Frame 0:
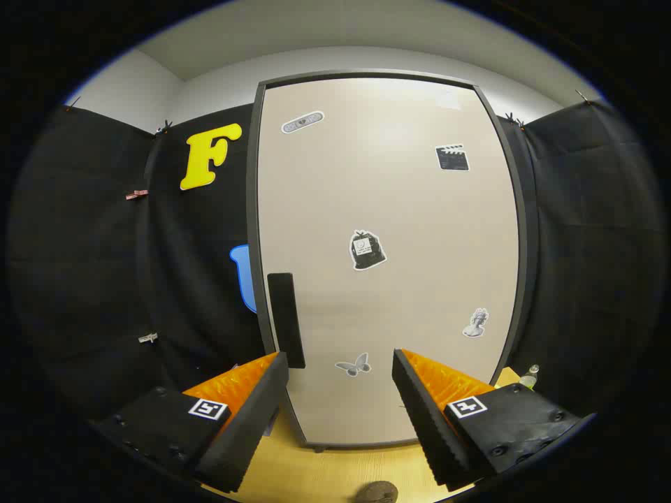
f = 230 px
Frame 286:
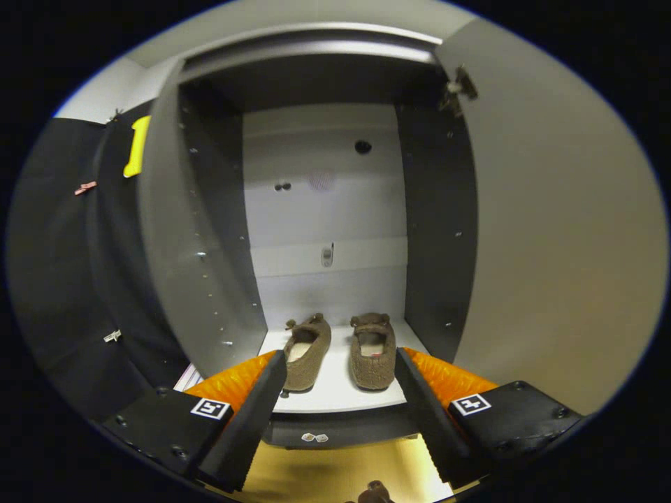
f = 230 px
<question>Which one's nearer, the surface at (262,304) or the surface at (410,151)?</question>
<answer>surface at (410,151)</answer>
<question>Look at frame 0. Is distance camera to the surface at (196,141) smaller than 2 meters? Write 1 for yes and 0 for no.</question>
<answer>1</answer>
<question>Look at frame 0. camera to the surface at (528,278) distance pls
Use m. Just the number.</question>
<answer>0.79</answer>
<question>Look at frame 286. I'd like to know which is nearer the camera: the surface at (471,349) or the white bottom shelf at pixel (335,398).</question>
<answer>surface at (471,349)</answer>
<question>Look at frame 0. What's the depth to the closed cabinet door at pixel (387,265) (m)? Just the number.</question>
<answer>0.27</answer>
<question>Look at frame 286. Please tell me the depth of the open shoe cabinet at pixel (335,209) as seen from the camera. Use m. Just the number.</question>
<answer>0.49</answer>
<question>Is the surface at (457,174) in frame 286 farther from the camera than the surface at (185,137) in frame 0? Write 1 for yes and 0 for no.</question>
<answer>0</answer>
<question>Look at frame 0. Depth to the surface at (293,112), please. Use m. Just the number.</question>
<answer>0.28</answer>
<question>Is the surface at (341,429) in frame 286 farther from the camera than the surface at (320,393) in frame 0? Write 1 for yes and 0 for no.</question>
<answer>1</answer>
